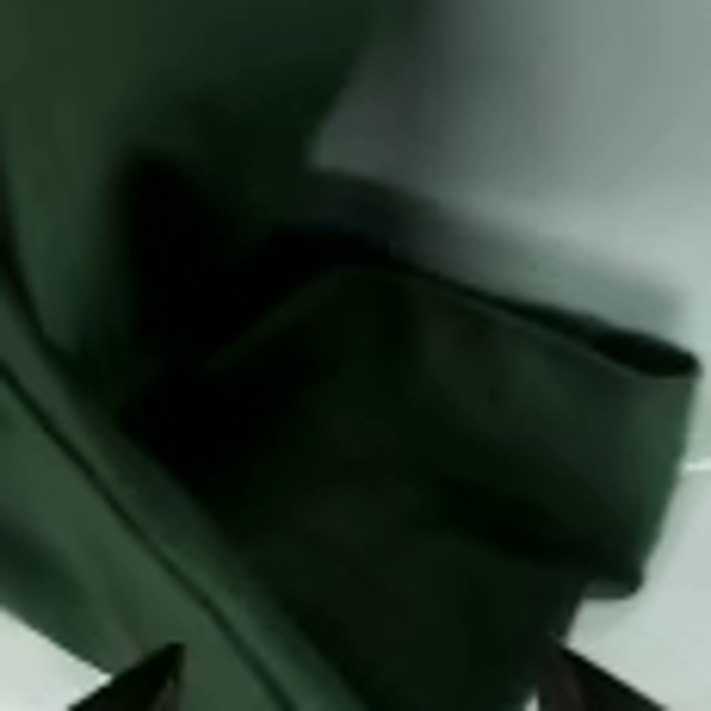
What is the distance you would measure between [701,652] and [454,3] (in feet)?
0.368

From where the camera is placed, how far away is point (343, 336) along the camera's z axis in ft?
0.731

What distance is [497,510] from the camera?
0.223m

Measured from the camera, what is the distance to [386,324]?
0.730ft

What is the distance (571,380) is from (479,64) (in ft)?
0.160

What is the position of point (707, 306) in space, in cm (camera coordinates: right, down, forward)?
(5.2, -0.7, 21.0)

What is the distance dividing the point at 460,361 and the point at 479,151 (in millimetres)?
32

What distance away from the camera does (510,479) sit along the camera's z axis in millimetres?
223

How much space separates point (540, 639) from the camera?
0.214 meters

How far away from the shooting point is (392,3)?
0.210 metres

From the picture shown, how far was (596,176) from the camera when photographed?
209mm

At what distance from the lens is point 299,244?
0.224 metres

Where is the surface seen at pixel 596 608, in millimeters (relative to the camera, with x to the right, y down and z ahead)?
(41, 43, 238)

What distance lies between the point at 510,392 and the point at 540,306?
0.014m

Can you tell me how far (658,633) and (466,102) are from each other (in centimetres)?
9.4

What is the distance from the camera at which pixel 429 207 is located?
0.222 metres

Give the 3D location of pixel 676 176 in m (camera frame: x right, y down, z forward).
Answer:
(0.046, -0.026, 0.205)

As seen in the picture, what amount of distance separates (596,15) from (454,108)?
2.5 centimetres
